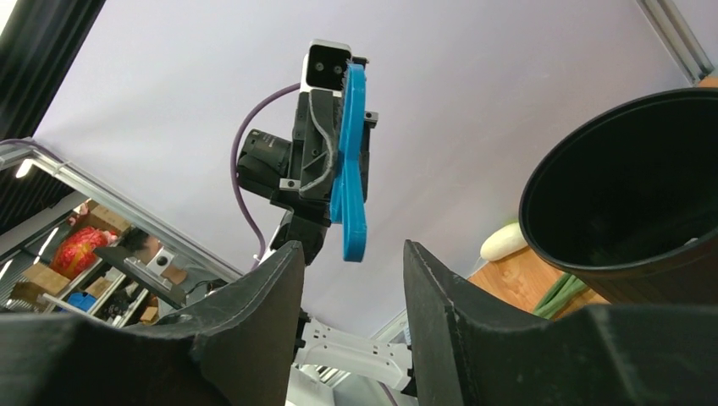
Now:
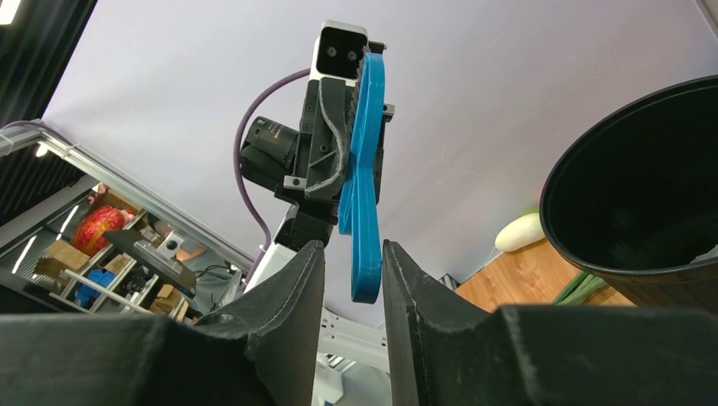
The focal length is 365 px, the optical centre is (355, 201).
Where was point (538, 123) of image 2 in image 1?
[517, 138]
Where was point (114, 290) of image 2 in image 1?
[95, 314]
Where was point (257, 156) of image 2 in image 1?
[254, 164]
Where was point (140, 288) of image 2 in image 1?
[123, 312]
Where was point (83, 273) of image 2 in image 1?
[62, 297]
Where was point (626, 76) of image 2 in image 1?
[596, 93]
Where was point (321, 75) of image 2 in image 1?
[310, 88]
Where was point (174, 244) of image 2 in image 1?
[165, 260]
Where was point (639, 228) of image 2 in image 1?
[612, 233]
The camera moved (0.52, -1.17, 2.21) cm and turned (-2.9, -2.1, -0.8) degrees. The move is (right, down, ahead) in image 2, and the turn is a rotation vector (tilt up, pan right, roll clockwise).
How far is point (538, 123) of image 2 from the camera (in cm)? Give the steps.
Same point in image 1: (517, 138)
Lens distortion: small
With the camera's turn undone = (517, 138) rotated by (2.9, 2.1, 0.8) degrees = (536, 120)
Disparity in y = 120 − 123 = -3 px, too small to triangulate
Estimated depth ≈ 75.2 cm
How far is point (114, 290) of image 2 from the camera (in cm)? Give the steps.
Same point in image 1: (95, 314)
Lens distortion: small
With the camera's turn undone = (95, 314) rotated by (2.9, 2.1, 0.8) degrees = (117, 288)
Disparity in x = 117 − 114 = 3 px, too small to triangulate
Estimated depth ≈ 377.7 cm
